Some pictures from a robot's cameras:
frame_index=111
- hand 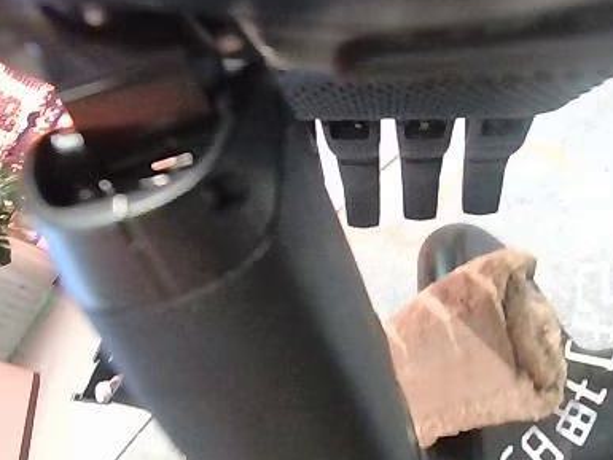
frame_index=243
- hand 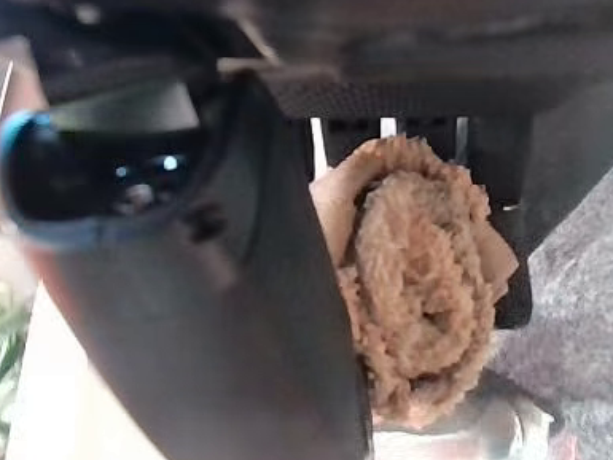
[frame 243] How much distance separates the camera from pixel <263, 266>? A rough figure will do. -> Approx. 0.07 m
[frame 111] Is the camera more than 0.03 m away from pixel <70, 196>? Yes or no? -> Yes
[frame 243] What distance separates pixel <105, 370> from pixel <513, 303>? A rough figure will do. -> Approx. 0.08 m
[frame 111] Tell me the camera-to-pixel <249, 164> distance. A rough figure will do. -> Approx. 0.06 m
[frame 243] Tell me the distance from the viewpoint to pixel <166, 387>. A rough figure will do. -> Approx. 0.07 m
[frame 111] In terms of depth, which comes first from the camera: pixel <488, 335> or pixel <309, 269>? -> Pixel <309, 269>
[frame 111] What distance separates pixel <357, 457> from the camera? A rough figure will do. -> Approx. 0.08 m
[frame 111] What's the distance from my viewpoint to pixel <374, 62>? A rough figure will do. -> Approx. 0.06 m
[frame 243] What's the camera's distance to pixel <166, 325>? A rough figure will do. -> Approx. 0.07 m
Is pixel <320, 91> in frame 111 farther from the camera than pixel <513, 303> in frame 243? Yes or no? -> No
